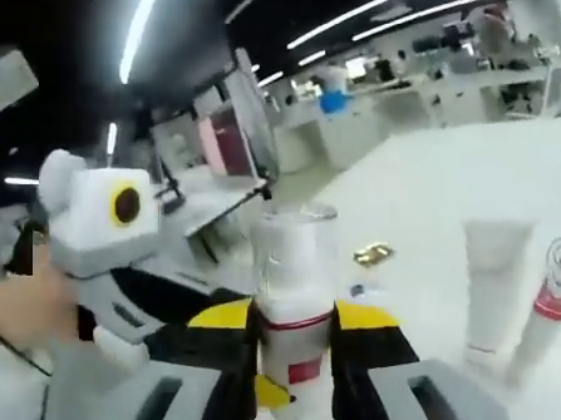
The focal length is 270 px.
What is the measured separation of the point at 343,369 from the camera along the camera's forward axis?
0.067 m

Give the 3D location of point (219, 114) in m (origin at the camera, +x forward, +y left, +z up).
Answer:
(0.748, 0.188, 0.283)

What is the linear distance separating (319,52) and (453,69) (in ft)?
8.233

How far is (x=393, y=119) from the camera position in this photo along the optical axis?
77.79 inches

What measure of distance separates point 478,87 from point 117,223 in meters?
2.473

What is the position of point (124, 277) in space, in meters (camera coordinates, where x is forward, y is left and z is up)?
(0.156, 0.107, -0.048)

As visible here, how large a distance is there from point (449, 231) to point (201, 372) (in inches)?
19.62

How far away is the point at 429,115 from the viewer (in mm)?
1663

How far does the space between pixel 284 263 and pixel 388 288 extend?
1.172 feet

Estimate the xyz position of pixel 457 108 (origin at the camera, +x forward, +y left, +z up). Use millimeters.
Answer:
(1789, -1516, 845)

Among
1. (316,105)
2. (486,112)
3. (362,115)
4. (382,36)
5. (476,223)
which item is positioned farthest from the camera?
(382,36)

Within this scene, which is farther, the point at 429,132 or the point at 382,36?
the point at 382,36

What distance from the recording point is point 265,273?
0.096 metres

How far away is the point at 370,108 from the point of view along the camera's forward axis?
7.991 ft

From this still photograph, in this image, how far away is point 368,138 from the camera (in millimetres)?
2650

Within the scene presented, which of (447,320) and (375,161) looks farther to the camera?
(375,161)

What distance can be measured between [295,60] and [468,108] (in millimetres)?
3794

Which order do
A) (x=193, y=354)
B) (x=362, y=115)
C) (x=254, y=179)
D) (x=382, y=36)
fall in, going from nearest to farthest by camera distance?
(x=193, y=354) < (x=254, y=179) < (x=362, y=115) < (x=382, y=36)

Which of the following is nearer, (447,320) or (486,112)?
(447,320)

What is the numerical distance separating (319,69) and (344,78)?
531 millimetres

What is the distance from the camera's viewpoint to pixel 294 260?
91 mm

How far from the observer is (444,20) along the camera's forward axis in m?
2.974

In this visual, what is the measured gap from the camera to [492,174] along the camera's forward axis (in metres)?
0.505
